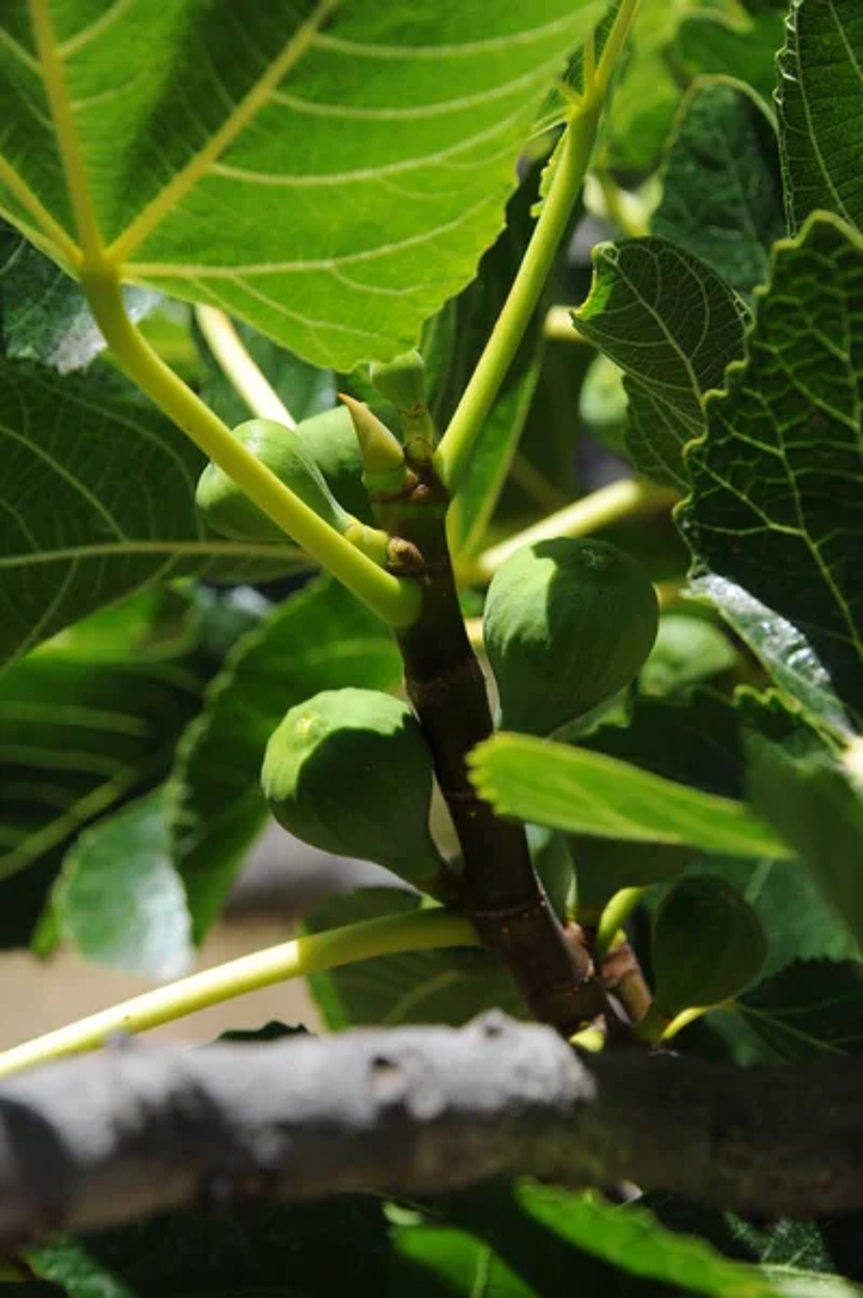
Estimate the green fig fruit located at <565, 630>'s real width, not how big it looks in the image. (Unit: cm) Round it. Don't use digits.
three centimetres
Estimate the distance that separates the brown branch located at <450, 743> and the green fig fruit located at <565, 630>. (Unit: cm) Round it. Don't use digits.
three centimetres
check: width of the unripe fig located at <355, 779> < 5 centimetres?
yes
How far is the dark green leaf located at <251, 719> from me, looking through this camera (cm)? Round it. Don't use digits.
seventy-two centimetres
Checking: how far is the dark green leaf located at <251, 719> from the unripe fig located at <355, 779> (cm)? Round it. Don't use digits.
twenty-two centimetres
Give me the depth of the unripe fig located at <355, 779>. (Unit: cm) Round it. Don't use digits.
fifty centimetres
